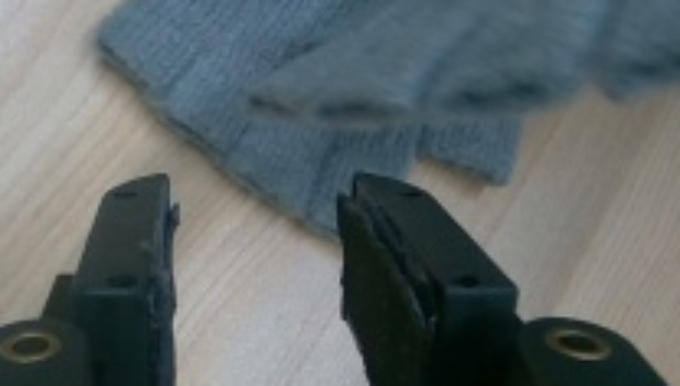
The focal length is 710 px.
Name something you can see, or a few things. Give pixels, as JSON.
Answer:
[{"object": "sock", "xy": [567, 11]}]

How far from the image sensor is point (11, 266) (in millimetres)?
155

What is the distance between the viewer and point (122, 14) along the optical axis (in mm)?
181

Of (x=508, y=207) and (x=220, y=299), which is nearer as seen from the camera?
(x=220, y=299)

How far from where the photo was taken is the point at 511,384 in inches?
3.10

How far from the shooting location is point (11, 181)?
16.0cm

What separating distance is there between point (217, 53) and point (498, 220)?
0.094m

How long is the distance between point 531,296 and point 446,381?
139 mm

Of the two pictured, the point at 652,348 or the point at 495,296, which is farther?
the point at 652,348

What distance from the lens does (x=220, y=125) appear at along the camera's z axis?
0.183 meters

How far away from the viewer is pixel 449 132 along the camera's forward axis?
211 mm

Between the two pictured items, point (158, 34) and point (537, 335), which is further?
point (158, 34)

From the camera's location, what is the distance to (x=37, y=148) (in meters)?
0.165

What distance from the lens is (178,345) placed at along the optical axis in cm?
16.6

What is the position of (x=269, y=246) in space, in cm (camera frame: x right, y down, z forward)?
(-1.9, 1.4, 18.4)

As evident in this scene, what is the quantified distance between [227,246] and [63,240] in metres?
0.041

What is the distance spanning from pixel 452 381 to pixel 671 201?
0.191 m

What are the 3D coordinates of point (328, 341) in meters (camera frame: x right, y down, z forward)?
(-0.003, 0.038, 0.183)
